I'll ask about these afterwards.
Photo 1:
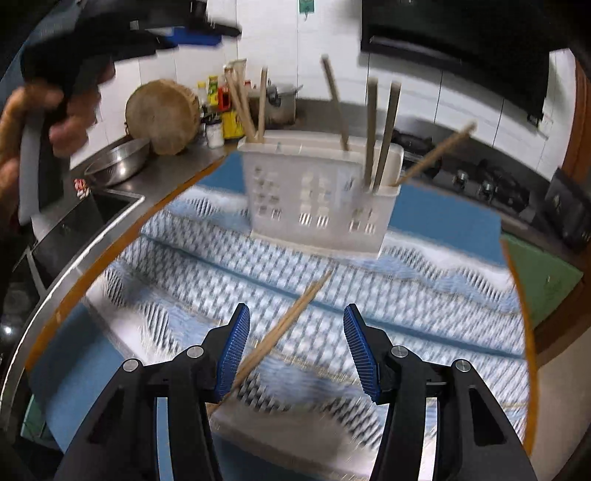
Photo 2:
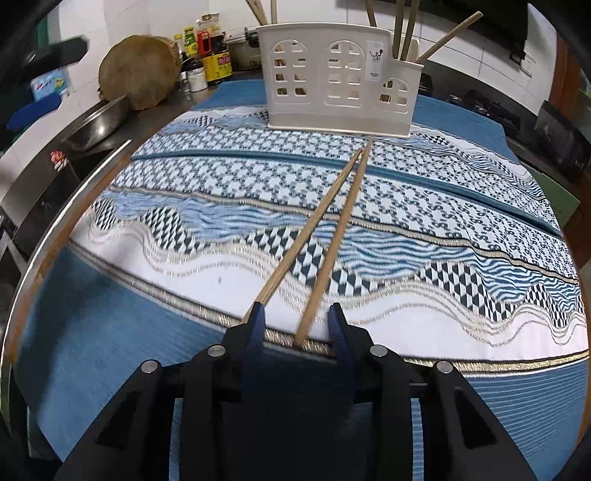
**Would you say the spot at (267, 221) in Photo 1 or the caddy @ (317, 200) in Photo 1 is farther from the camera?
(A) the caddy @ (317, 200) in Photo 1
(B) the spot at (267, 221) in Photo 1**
B

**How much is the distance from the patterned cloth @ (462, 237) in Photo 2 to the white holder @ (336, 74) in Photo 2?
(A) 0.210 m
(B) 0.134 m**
A

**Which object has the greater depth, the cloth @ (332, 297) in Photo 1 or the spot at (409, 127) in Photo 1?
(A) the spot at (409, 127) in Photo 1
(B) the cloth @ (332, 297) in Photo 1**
A

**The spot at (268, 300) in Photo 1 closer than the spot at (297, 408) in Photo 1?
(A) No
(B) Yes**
A

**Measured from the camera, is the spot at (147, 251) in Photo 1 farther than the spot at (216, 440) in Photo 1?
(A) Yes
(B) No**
A

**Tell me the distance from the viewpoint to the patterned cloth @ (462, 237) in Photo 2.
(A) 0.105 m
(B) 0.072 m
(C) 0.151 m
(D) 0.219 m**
C

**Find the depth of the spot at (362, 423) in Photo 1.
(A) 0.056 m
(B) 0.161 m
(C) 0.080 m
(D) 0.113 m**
B

